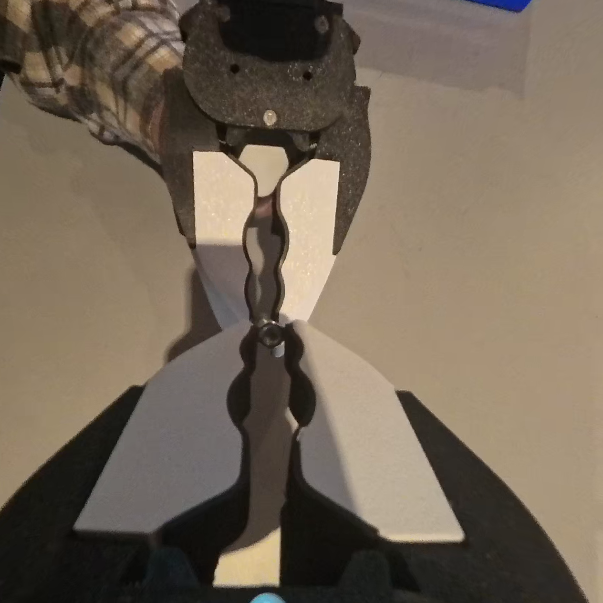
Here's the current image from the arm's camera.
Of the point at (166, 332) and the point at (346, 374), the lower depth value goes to the point at (346, 374).
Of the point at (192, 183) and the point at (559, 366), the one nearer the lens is the point at (192, 183).
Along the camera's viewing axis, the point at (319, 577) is 9 inches out.
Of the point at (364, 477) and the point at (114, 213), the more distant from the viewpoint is the point at (114, 213).
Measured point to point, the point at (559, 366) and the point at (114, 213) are 14 inches apart.
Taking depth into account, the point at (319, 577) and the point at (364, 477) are 9 inches apart.
